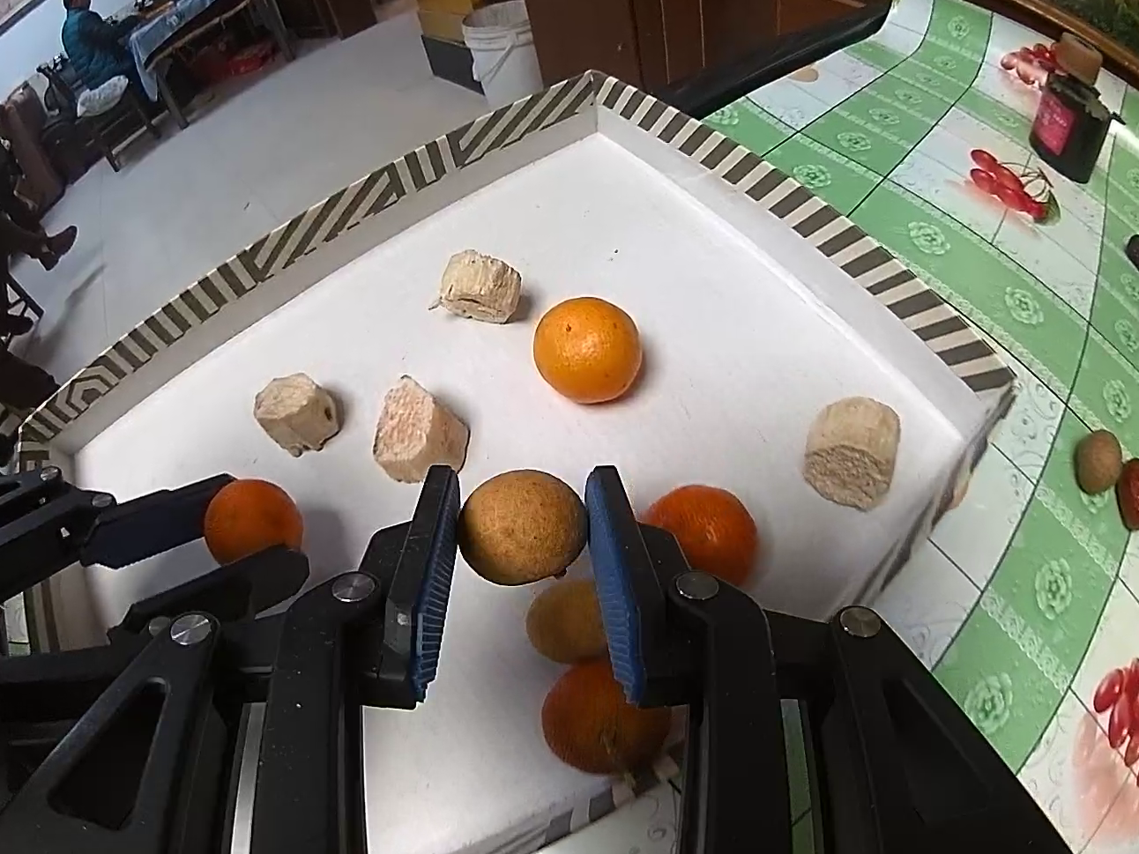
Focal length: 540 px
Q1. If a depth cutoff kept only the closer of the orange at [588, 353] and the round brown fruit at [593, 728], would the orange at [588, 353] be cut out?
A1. Yes

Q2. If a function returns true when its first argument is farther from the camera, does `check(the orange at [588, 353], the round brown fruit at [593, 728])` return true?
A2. Yes

